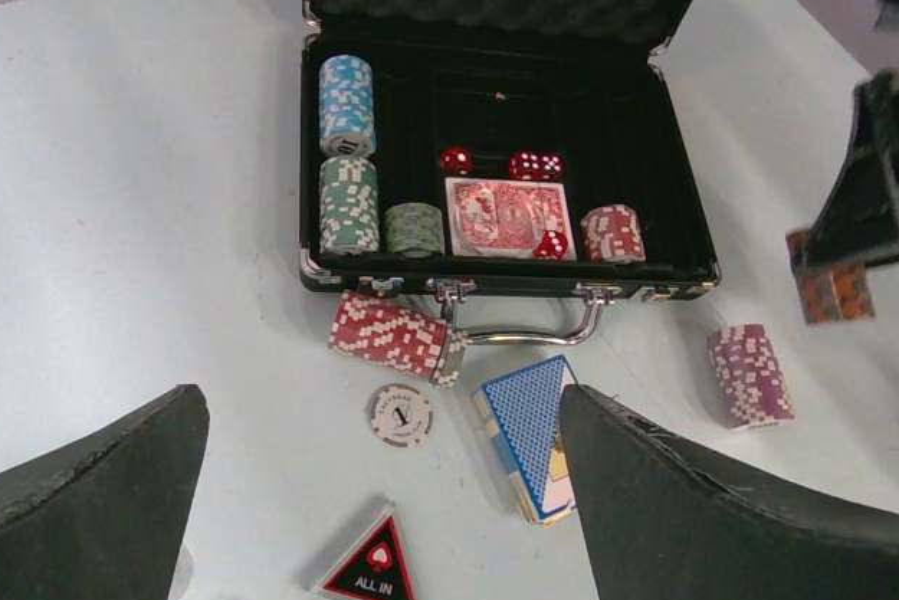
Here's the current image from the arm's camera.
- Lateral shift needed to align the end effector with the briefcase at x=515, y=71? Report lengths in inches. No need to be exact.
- Right: 4 inches
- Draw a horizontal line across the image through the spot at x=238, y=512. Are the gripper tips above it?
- Yes
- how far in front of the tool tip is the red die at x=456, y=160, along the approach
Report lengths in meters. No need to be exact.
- Around 0.30 meters
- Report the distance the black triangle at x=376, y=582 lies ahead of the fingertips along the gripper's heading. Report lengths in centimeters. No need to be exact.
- Around 3 centimeters
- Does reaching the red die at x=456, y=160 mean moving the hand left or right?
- Right
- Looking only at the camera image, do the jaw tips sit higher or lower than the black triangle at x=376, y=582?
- Higher
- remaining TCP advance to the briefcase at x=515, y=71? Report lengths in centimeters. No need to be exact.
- Around 39 centimeters
